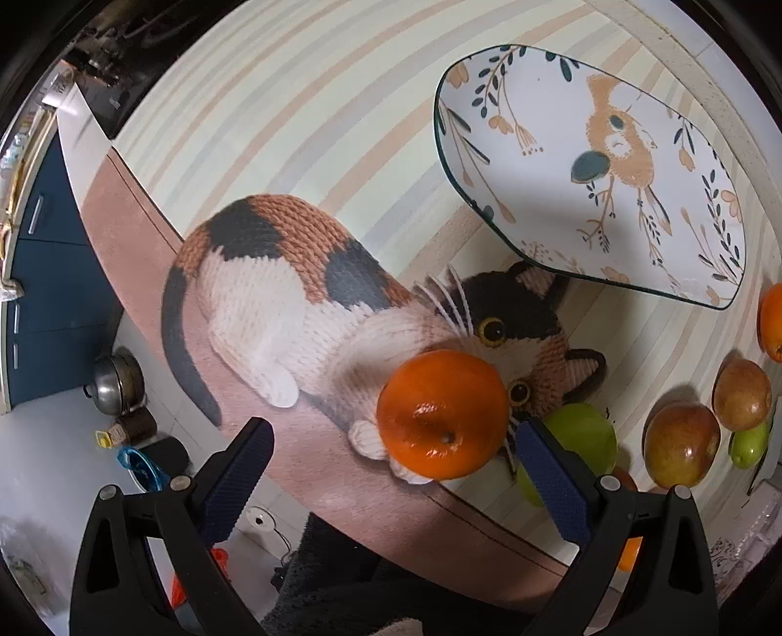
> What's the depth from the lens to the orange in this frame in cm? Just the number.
11.8
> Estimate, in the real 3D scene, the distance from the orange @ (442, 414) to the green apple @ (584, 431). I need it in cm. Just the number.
7.4
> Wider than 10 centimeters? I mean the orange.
no
